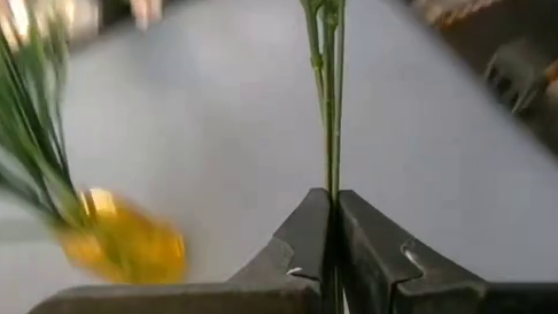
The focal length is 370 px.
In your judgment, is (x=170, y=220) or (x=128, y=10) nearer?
(x=170, y=220)

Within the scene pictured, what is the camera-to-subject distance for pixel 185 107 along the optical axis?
0.45 meters

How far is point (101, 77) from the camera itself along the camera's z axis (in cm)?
52.9

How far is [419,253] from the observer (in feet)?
0.22

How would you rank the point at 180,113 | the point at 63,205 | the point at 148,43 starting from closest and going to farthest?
1. the point at 63,205
2. the point at 180,113
3. the point at 148,43

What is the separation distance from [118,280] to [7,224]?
211 millimetres

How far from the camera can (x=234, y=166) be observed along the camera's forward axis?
0.38 meters

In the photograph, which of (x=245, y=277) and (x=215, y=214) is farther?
(x=215, y=214)

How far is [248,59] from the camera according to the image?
18.28 inches

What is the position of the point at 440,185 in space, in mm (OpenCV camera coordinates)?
(138, 24, 311)

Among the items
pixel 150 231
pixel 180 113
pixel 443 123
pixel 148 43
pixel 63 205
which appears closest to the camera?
pixel 63 205

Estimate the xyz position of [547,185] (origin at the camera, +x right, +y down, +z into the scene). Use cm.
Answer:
(21.5, 2.3, 28.6)

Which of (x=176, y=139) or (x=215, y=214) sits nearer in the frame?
(x=215, y=214)

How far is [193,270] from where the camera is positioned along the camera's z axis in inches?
13.26

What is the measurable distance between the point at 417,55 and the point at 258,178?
0.21m

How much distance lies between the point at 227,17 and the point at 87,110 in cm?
22.6

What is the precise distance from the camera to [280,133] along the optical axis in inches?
15.31

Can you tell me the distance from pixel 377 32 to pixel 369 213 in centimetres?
38.7

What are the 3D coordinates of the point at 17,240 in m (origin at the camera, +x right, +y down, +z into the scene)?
(-0.280, 0.090, 0.415)

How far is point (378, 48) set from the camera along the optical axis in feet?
1.35

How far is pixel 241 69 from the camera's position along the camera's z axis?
457mm

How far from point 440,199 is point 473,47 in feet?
0.58

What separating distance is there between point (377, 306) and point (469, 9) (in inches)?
17.15
